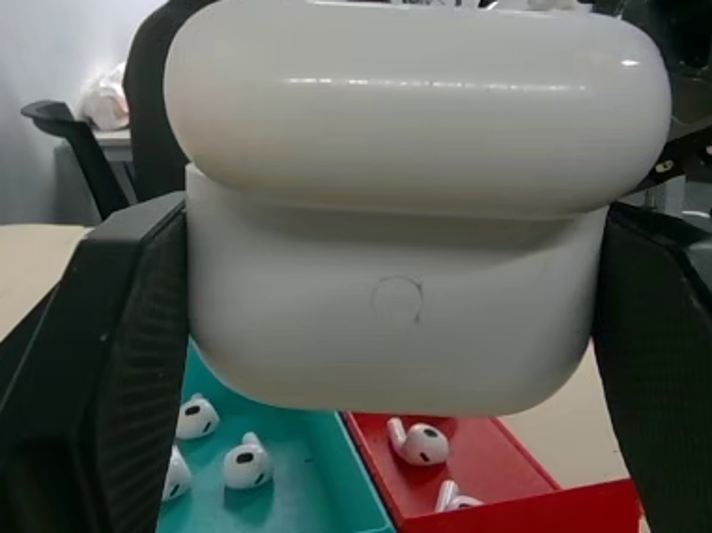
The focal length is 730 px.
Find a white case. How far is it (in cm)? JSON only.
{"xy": [391, 216], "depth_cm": 8.4}
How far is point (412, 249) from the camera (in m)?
0.084
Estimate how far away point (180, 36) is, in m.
0.082
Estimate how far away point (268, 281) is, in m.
0.086
